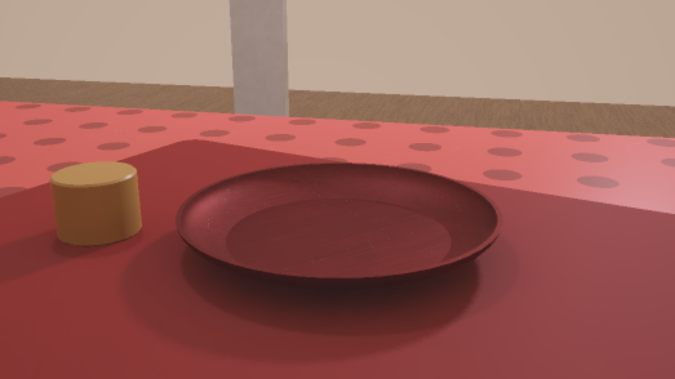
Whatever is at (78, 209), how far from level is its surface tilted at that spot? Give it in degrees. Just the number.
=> 90
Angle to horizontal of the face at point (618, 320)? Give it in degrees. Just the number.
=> 0
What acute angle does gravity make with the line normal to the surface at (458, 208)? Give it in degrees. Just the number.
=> 31
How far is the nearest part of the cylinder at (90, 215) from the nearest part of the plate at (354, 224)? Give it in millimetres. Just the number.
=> 24
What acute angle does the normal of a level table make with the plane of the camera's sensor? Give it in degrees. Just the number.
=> 19
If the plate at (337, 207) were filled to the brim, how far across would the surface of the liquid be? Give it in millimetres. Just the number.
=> 141
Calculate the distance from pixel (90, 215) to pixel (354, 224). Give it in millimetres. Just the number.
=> 122
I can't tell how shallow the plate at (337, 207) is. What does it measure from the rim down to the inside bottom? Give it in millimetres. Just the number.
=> 14
